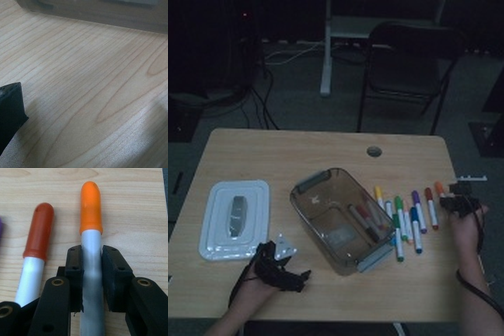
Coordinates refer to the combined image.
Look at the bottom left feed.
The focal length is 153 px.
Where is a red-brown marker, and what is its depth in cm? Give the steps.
Position in the image: (38, 231)
Edges: (23, 252), (46, 256)
Size in pixels = sqrt((46 - 23)**2 + (256 - 252)**2) = 23 px
True size ~ 1.7 cm
Distance = focal length * true size / size in pixels = 153 * 1.7 / 23 = 11.3 cm
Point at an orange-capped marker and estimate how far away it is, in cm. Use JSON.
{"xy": [90, 206], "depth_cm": 10.2}
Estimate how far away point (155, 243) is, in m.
0.121
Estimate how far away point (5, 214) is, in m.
0.134
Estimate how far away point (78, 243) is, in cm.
12.3
